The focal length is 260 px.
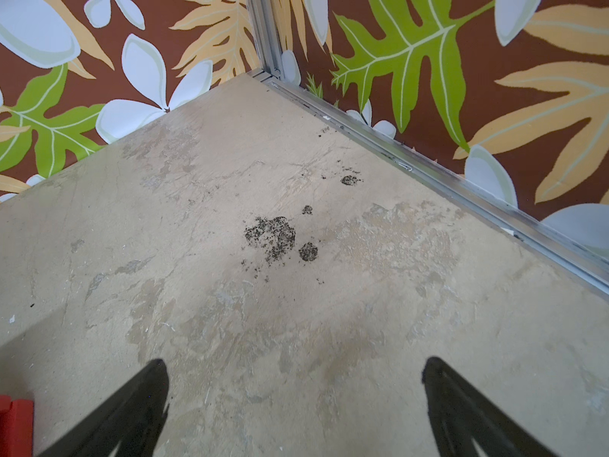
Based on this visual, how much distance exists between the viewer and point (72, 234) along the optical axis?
0.306m

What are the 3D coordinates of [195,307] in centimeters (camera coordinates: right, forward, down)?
(-10.0, 23.2, 6.7)

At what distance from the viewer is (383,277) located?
0.739 feet

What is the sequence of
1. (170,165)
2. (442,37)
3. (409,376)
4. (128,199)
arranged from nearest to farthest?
1. (409,376)
2. (442,37)
3. (128,199)
4. (170,165)

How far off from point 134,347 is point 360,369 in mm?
190

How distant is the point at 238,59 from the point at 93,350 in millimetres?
496

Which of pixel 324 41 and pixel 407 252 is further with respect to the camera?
pixel 324 41

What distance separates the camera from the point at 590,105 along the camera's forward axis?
20.3 centimetres

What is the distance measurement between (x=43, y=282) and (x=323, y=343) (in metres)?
0.311

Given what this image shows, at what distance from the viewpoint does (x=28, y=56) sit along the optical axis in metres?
0.328

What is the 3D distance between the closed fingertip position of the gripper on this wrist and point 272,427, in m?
0.115

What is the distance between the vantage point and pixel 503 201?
0.306 m

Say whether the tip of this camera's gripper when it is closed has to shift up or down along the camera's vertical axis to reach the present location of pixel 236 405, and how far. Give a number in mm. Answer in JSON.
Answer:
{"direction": "down", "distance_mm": 70}

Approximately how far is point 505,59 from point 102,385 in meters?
0.425

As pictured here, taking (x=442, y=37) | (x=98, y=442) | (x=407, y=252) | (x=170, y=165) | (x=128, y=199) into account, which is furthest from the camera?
(x=170, y=165)

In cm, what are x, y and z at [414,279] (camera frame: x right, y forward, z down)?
(9.2, 22.1, 4.0)

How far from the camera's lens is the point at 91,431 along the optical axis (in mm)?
62

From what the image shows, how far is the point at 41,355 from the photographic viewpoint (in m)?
0.225

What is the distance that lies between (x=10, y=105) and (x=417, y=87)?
0.548m

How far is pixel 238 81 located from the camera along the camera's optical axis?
0.467 m

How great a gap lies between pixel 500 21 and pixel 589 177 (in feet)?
0.473

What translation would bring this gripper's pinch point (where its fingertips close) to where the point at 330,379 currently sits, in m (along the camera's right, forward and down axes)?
(0.023, 0.094, 0.052)

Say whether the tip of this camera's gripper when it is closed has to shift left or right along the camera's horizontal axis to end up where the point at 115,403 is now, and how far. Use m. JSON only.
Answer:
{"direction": "left", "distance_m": 0.048}

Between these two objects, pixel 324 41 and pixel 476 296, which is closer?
pixel 476 296

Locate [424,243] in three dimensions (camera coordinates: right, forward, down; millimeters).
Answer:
(108, 239, 13)

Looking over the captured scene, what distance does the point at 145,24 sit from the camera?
1.262ft
